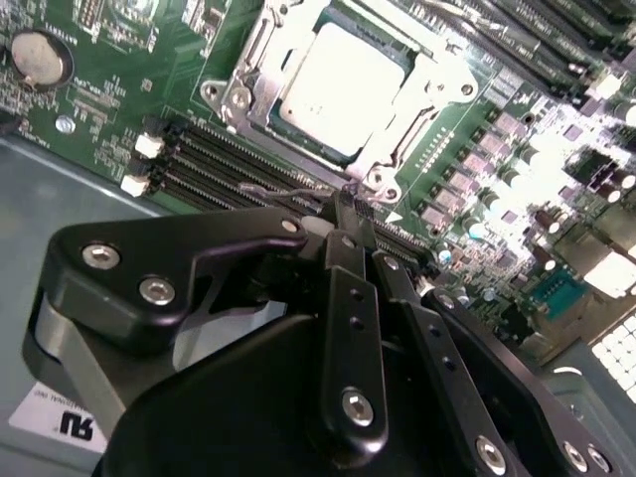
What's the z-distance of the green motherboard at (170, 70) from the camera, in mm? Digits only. 165
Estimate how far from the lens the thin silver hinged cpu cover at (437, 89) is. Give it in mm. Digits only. 163
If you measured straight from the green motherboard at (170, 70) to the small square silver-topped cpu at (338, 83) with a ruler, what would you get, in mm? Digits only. 71
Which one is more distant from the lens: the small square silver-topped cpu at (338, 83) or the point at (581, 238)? point at (581, 238)
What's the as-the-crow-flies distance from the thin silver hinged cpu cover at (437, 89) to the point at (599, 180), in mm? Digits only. 86
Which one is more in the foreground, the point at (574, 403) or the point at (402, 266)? point at (402, 266)
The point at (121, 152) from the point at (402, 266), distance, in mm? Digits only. 139
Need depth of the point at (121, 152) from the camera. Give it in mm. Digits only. 183
